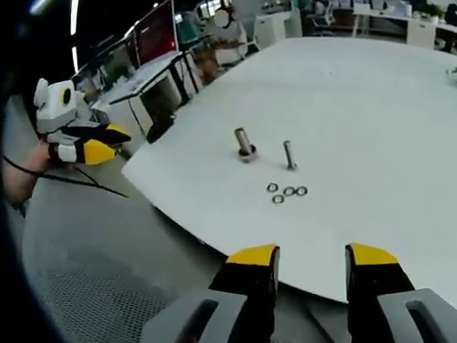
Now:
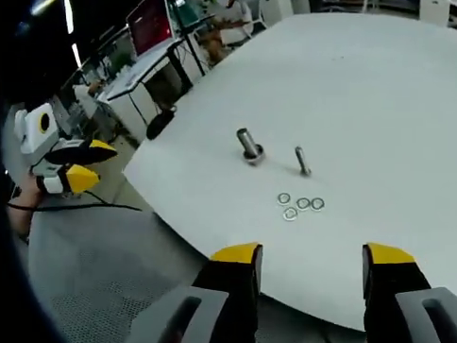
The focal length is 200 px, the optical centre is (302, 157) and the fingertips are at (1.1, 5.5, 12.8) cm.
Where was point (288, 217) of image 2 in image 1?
[276, 202]
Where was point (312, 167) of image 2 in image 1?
[297, 162]
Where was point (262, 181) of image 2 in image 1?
[254, 175]
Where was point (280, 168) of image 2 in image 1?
[270, 164]
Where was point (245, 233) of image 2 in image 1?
[237, 217]
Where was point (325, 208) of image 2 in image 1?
[308, 194]
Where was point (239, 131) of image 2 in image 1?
[236, 130]
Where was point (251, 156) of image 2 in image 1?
[245, 153]
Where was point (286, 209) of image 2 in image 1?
[274, 196]
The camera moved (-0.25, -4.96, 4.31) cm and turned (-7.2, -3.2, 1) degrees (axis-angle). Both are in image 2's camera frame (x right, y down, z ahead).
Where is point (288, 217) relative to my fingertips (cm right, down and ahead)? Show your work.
In image 1: (276, 202)
Lens distortion: small
Without the rotation = (276, 202) rotated by (7.2, 3.2, -1) degrees = (288, 176)
Parallax in y = 176 - 217 = -41 px
Pixels from centre = 176 - 157 = 19 px
Depth = (focal length · move down - pixels from centre · move ahead) / parallax = (200 · (-4.96) - 19 · 4.31) / (-41) = (-992 - 81.89) / (-41) = -1073.89 / (-41) = 26.2 cm
Right of the camera ≈ -1.9 cm
Down from the camera ≈ 8.0 cm
Offset = (right, down, depth) - fingertips = (-1.9, 8.0, 26.2) - (1.1, 5.5, 12.8) = (-3.0, 2.5, 13.4) cm
Between the fingers? no
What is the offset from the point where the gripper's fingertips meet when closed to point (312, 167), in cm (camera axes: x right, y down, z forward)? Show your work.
In image 1: (297, 162)
Lens distortion: small
Without the rotation = (297, 162) rotated by (7.2, 3.2, -1) degrees = (308, 137)
Parallax in y = 137 - 167 = -30 px
Pixels from centre = 137 - 157 = -20 px
Depth = (focal length · move down - pixels from centre · move ahead) / parallax = (200 · (-4.96) - (-20) · 4.31) / (-30) = (-992 - (-86.2)) / (-30) = -905.8 / (-30) = 30.2 cm
Right of the camera = (x - centre x) · depth / focal length = (312 - 302) · 30.2 / 200 = 1.5 cm
Down from the camera = (y - centre y) · depth / focal length = (167 - 157) · 30.2 / 200 = 1.5 cm
Offset = (right, down, depth) - fingertips = (1.5, 1.5, 30.2) - (1.1, 5.5, 12.8) = (0.4, -4.0, 17.4) cm
Between the fingers? no
